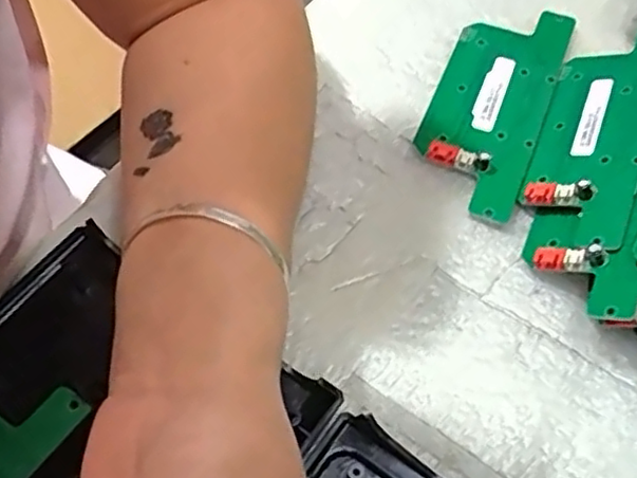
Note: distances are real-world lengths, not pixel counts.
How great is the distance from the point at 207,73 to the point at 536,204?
0.501 feet

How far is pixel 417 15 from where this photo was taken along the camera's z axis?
37.8cm

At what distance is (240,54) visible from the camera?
275 millimetres

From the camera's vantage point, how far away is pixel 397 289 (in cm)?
29.7

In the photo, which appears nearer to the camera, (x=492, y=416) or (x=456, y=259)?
(x=492, y=416)

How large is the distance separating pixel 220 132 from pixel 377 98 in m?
0.128

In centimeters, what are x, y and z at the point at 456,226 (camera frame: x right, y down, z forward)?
(6.2, -0.5, 31.3)

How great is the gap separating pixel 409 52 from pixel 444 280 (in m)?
0.130

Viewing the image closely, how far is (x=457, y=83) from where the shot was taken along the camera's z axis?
351 mm

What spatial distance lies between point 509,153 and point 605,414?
127 millimetres

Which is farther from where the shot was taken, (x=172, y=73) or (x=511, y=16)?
(x=511, y=16)

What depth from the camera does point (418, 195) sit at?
0.323m

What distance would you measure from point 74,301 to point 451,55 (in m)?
0.217

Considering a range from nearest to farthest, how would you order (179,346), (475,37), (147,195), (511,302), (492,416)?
(179,346)
(147,195)
(492,416)
(511,302)
(475,37)

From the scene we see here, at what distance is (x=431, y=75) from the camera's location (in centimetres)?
35.6

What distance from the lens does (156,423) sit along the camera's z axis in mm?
183

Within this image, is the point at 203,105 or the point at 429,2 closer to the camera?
the point at 203,105

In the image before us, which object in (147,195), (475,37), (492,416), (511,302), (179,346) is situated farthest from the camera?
(475,37)

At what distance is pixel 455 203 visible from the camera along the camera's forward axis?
319 millimetres

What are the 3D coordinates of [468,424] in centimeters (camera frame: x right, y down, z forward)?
(5.8, 7.2, 26.7)

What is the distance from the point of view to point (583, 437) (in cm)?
26.5

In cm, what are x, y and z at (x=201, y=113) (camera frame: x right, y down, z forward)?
(-4.1, -4.4, 25.0)

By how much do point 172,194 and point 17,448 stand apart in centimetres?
11.1
